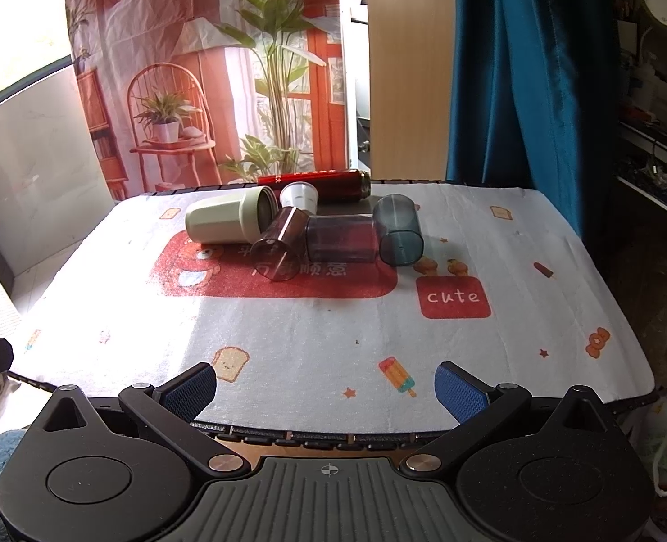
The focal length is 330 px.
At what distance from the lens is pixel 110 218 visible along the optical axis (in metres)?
0.650

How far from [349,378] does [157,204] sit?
1.933ft

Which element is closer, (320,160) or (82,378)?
(82,378)

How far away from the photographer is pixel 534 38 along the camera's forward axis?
0.385 m

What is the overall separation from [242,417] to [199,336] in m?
0.127

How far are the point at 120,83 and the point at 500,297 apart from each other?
147.8cm

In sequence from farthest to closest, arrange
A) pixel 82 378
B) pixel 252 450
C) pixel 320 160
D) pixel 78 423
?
pixel 320 160, pixel 82 378, pixel 252 450, pixel 78 423

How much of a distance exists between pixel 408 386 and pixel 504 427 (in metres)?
0.272

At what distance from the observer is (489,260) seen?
473 millimetres

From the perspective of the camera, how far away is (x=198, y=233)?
0.498 m

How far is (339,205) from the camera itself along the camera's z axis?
0.603 metres

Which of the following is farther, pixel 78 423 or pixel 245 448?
pixel 245 448

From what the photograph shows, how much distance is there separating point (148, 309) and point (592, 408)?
48.7cm

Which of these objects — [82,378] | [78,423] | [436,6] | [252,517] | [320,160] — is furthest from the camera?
[320,160]

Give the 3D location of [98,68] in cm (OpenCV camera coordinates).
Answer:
(-97.8, -87.2, 96.4)

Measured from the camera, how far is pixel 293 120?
3.275ft

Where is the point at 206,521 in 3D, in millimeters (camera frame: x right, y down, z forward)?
(-19, 39, 39)

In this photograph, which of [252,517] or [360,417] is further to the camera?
[360,417]

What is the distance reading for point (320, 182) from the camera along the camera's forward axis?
577mm

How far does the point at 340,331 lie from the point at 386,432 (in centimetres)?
13.4

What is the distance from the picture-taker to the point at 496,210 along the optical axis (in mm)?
582

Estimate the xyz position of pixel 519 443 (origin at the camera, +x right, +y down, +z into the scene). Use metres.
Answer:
(0.040, 0.036, 0.057)

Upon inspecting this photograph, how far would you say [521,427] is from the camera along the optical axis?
0.075 metres
